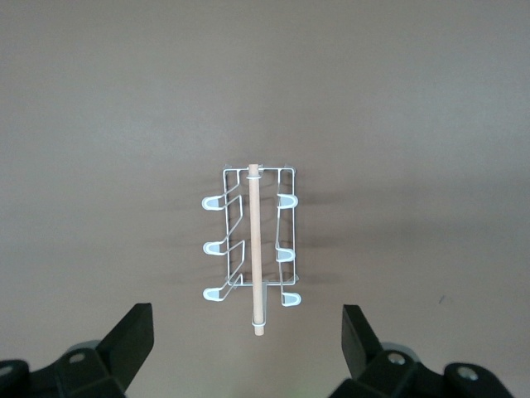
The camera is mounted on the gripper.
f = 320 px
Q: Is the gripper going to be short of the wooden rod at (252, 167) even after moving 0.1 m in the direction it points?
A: Yes.
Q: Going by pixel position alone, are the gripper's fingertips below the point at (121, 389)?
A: No.
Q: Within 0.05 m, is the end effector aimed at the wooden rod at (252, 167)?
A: No.
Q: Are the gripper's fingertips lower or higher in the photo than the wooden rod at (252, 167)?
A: Lower.
